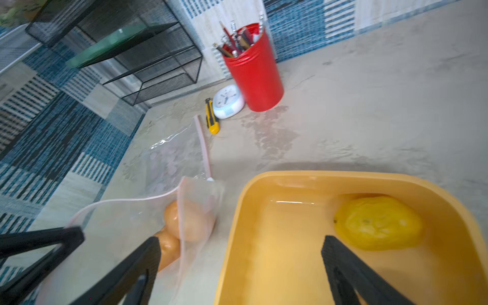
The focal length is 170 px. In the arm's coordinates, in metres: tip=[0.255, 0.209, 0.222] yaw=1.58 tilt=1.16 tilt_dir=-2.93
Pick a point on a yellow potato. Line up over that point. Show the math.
Yellow potato: at (377, 223)
Where the gripper would land: (303, 275)
Gap right in the image ~ 0.102 m
Gap up in the image ~ 0.042 m
Image right, in the arm's axes = (cos(yaw), sin(yaw)) = (cos(1.58), sin(1.58)) = (-0.009, 1.000)
Image up, in the arm's axes = (-sin(yaw), cos(yaw)) = (-1.000, -0.009)
Move = gap right * image right + gap up * image up = 0.102 * (-0.009, 1.000) + 0.042 * (-1.000, -0.009) = (-0.043, 0.102) m
Goal = tip + move = (0.255, 0.209) + (-0.043, 0.102) = (0.212, 0.311) m
Distance to move = sqrt((-0.043)**2 + 0.102**2) = 0.111 m
Lined up before the move (within 0.02 m)? 0.111 >= 0.02, so no
